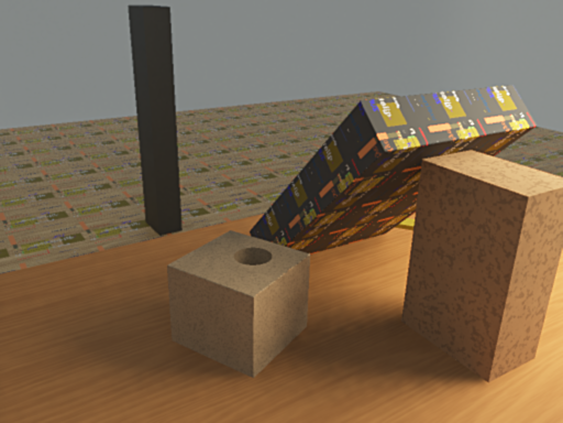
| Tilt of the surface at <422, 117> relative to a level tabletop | 44° |
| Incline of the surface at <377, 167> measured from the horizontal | 45° |
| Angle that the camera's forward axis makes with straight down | 68° |
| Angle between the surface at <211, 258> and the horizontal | 0° |
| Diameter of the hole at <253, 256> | 3.1cm |
